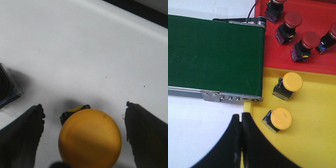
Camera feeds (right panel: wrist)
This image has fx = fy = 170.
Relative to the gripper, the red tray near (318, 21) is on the right.
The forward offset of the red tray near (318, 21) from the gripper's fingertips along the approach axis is 396 millimeters.
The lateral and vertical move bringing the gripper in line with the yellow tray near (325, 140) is 172 millimeters to the right and 173 millimeters down.
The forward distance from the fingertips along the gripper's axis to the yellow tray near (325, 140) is 198 millimeters.
